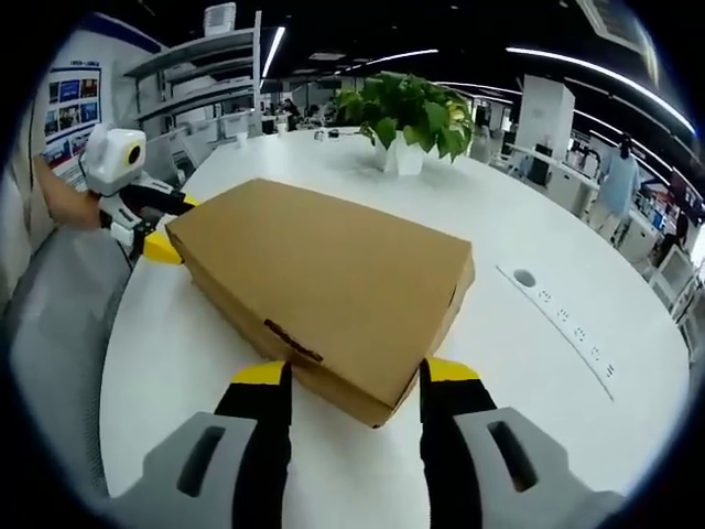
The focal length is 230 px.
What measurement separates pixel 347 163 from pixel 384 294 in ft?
2.095

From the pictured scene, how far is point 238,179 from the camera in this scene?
1.956 feet

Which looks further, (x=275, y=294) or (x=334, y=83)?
(x=334, y=83)

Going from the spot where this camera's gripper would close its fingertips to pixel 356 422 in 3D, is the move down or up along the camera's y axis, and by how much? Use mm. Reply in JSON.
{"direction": "down", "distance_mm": 71}

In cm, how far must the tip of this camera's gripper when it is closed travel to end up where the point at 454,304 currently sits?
6.5

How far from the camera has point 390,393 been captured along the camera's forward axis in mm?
88

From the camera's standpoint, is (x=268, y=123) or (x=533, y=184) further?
(x=268, y=123)

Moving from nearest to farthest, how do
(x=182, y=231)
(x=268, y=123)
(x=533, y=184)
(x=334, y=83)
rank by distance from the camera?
(x=182, y=231), (x=533, y=184), (x=268, y=123), (x=334, y=83)

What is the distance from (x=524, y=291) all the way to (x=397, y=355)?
0.269 m

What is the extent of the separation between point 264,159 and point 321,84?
6457mm

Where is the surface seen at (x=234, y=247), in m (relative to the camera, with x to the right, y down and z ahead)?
(-0.097, -0.011, 0.172)

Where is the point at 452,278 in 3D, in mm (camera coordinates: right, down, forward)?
(66, 12, 146)

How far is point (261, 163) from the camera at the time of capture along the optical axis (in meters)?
0.718

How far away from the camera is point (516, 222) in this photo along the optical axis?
1.385 ft

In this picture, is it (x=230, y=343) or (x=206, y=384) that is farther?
(x=230, y=343)

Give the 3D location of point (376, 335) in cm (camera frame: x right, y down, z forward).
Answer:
(1.1, 3.8, 11.3)

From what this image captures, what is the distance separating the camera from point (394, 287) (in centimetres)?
13.9

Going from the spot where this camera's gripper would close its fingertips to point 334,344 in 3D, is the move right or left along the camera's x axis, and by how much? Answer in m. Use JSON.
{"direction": "left", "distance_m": 0.021}

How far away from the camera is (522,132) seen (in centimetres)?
346.1

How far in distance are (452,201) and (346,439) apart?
49.0 centimetres

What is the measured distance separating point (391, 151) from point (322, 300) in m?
0.542

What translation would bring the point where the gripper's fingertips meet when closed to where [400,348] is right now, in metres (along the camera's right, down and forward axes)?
(0.011, -0.012, -0.022)

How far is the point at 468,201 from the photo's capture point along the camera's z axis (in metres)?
0.488

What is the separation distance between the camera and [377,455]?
0.127 meters

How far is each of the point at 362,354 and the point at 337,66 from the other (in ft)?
24.214

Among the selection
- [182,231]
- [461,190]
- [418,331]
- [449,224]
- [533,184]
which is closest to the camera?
[418,331]

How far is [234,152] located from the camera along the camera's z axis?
95.8 cm
